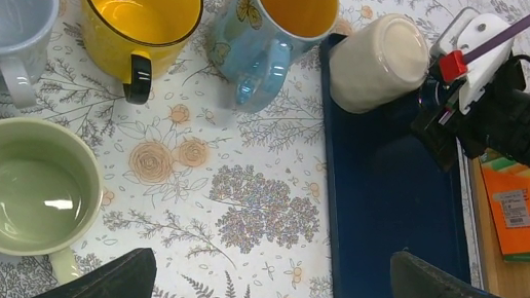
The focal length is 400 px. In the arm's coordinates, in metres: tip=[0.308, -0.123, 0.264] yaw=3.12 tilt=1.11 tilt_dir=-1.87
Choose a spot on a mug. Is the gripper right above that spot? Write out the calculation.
Mug: pixel (29, 183)
Going straight down, the gripper lands at: (140, 268)
Error right in the picture ≈ -0.092 m
Error up in the picture ≈ 0.066 m
Picture right, in the arm's axes = (cos(yaw), sin(yaw)) = (cos(3.12), sin(3.12)) = (-1.000, 0.022)
Picture up, in the arm's axes = (-sin(yaw), cos(yaw)) = (-0.022, -1.000)
Move = error right · picture right + error up · picture up = -0.092 · (-1.000, 0.022) + 0.066 · (-0.022, -1.000) = (0.091, -0.068) m
New position = tip + move = (0.308, -0.123) + (0.091, -0.068) = (0.399, -0.191) m
Length of the move = √(0.091² + (-0.068)²) = 0.114 m
Lined up (within 0.02 m)? 0.114 ≥ 0.02, so no
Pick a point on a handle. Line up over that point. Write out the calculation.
Handle: pixel (136, 90)
Going straight down, the gripper lands at: (140, 268)
Error right in the picture ≈ -0.026 m
Error up in the picture ≈ 0.130 m
Picture right, in the arm's axes = (cos(yaw), sin(yaw)) = (cos(3.12), sin(3.12)) = (-1.000, 0.022)
Picture up, in the arm's axes = (-sin(yaw), cos(yaw)) = (-0.022, -1.000)
Move = error right · picture right + error up · picture up = -0.026 · (-1.000, 0.022) + 0.130 · (-0.022, -1.000) = (0.023, -0.131) m
New position = tip + move = (0.308, -0.123) + (0.023, -0.131) = (0.331, -0.254) m
Length of the move = √(0.023² + (-0.131)²) = 0.133 m
Lined up before the move (within 0.02 m)? 0.133 ≥ 0.02, so no
